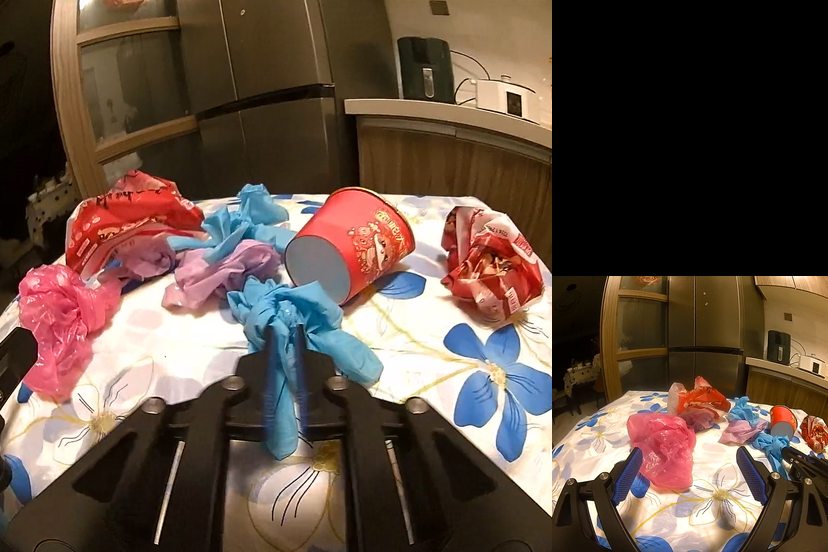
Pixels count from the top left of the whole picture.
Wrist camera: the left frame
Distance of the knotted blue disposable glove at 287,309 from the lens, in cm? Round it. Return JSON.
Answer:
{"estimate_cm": 13}
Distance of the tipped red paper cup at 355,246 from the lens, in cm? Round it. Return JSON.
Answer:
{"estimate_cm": 15}
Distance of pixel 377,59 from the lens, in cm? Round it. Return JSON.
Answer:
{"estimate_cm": 70}
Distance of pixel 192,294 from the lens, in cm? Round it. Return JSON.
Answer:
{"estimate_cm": 18}
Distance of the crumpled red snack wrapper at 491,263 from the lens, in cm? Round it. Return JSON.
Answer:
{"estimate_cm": 14}
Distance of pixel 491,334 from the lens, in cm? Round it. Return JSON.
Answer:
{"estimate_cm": 13}
